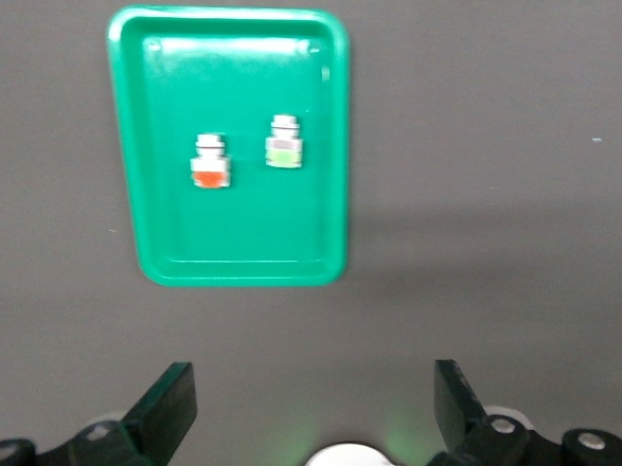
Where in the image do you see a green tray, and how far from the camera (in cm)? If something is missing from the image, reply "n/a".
column 244, row 229, 55 cm

